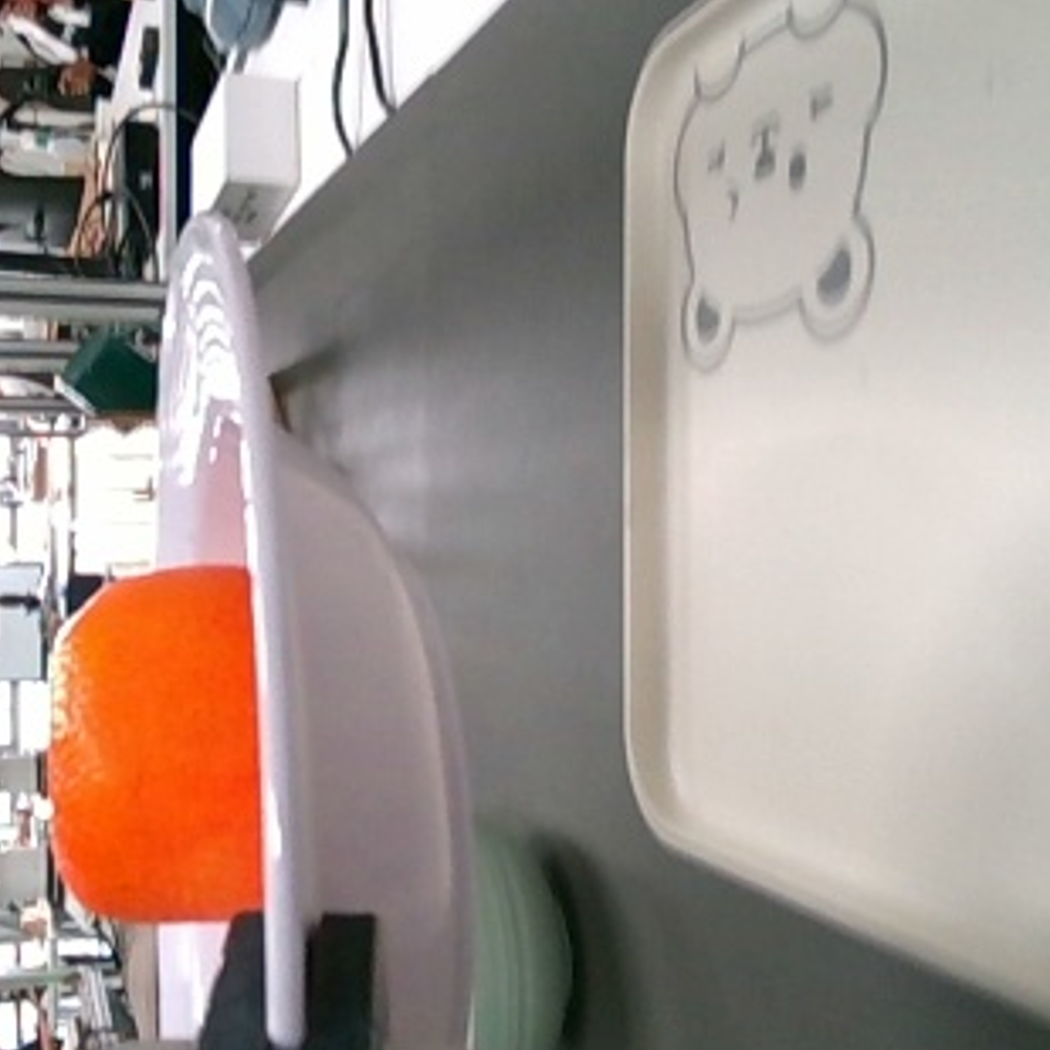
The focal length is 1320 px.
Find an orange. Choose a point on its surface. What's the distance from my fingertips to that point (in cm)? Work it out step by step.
Where the fingertips would meet: at (279, 1024), depth: about 16.4 cm
Orange: at (157, 668), depth: about 22.0 cm
Forward = object depth - fingertip depth = 22.0 - 16.4 = 5.6 cm
Right of the fingertips: about -2.4 cm
Down from the fingertips: about -3.9 cm
Distance = sqrt(forward^2 + right^2 + down^2) = sqrt(5.6^2 + (-2.4)^2 + (-3.9)^2) = 7.2 cm
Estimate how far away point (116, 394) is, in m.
1.110
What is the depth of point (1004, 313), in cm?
29.6
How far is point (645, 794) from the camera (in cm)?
45.7
